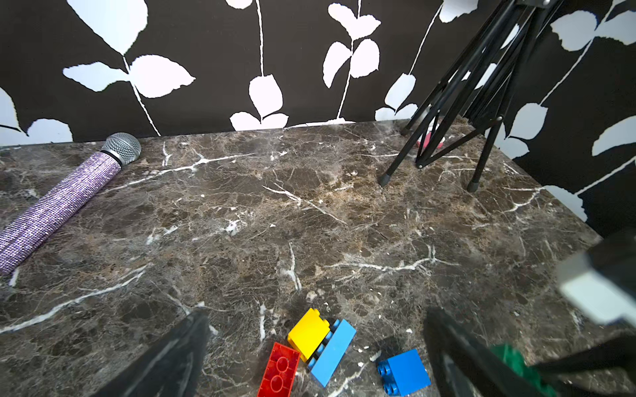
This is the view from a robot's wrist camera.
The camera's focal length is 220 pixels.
### If this photo were rotated a full 360 degrees, would the blue brick at pixel (x=402, y=371) end up to the left or right of the yellow brick at pixel (x=305, y=336)? Answer in JSON.
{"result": "right"}

### If the frame were rotated by one half-turn, where would the blue brick at pixel (x=402, y=371) sit relative to the yellow brick at pixel (x=305, y=336), right or left? Answer in JSON.
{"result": "left"}

